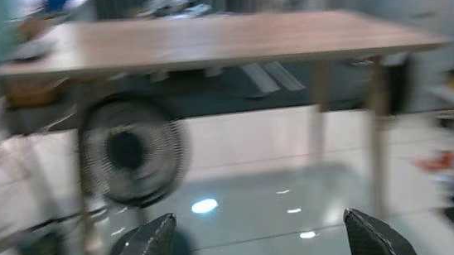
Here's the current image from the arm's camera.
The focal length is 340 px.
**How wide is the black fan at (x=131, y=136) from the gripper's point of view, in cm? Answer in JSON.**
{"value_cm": 26.5}

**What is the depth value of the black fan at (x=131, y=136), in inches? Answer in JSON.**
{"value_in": 34.4}

